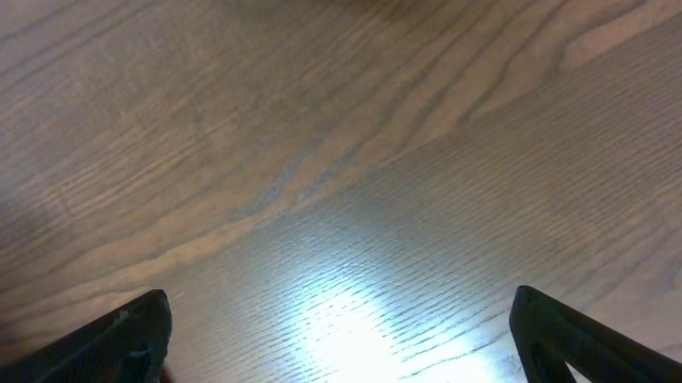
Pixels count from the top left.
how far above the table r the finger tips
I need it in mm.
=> 174
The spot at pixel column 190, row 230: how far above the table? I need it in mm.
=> 0
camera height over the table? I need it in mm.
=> 262
